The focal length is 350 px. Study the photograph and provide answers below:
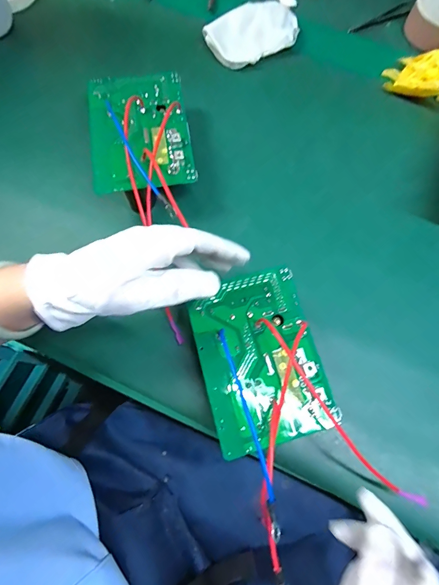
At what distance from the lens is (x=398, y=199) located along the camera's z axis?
1.434ft

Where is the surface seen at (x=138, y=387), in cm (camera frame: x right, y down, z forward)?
(-8.8, 10.4, 38.4)

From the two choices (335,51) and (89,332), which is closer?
(89,332)

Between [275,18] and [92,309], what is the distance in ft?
1.64

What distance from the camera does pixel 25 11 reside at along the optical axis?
51.5 cm

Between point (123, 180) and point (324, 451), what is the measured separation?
356 mm

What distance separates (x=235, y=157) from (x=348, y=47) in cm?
26.1

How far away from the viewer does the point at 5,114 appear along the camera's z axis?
1.557 ft

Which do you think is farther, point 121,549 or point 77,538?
point 121,549

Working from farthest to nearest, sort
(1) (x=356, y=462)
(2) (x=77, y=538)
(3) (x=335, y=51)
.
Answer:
(3) (x=335, y=51) → (1) (x=356, y=462) → (2) (x=77, y=538)

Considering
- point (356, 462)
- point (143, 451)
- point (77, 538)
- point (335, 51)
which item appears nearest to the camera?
point (77, 538)

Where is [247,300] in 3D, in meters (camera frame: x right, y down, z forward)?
(0.028, 0.008, 0.345)

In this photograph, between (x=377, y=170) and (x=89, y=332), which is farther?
(x=377, y=170)

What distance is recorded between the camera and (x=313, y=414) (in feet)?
1.03

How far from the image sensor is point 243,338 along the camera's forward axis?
332mm

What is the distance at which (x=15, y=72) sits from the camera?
494 mm

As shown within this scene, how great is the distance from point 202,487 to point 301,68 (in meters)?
0.57

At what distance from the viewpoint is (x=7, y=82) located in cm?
48.8

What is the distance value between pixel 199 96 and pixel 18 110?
248mm

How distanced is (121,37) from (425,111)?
1.454 feet

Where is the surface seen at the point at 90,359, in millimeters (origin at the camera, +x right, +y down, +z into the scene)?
(-142, 73, 392)

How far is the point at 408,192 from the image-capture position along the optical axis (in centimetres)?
43.8

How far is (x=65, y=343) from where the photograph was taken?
39.1 cm
